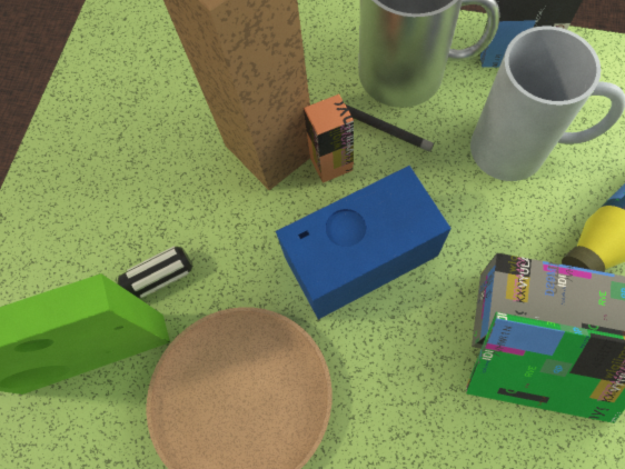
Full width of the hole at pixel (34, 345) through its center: 0.021 m
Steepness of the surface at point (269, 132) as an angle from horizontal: 90 degrees
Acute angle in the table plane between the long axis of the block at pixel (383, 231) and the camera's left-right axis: 27 degrees
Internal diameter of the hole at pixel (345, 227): 0.030 m
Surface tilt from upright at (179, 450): 66 degrees
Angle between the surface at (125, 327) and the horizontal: 90 degrees
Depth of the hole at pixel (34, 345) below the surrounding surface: 0.006 m
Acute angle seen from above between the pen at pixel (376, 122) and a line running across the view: 29 degrees
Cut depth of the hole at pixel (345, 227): 0.003 m
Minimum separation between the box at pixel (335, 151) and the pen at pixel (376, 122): 0.031 m
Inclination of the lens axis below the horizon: 67 degrees
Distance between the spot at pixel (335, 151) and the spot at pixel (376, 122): 0.073 m
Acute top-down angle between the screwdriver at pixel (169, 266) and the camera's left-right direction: 29 degrees
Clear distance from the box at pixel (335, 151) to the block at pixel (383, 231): 0.046 m
